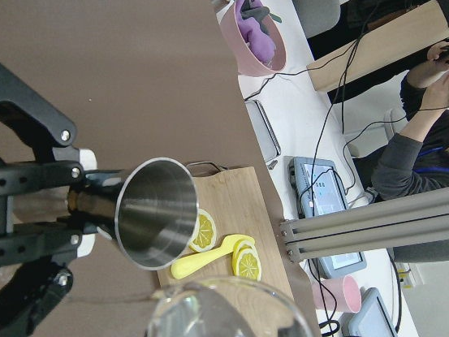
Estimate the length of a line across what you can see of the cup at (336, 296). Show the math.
True size ≈ 6.4 cm
Endpoints: (336, 278), (336, 310)
Size in pixels = 310 − 278 = 32 px
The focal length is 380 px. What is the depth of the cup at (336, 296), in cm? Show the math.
Depth = focal length × true size ÷ size in pixels = 380 × 6.4 ÷ 32 = 76.0 cm
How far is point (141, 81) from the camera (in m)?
0.543
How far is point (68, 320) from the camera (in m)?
0.362
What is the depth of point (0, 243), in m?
0.139
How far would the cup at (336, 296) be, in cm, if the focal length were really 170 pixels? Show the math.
Depth = focal length × true size ÷ size in pixels = 170 × 6.4 ÷ 32 = 34.0 cm
